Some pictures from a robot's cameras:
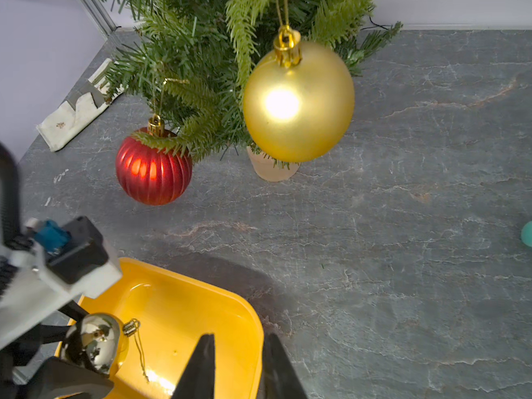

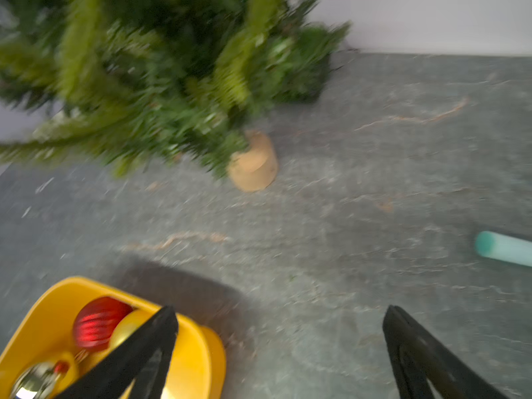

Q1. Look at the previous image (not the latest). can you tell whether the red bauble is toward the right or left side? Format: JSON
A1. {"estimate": "left"}

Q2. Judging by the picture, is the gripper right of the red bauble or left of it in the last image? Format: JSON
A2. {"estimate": "right"}

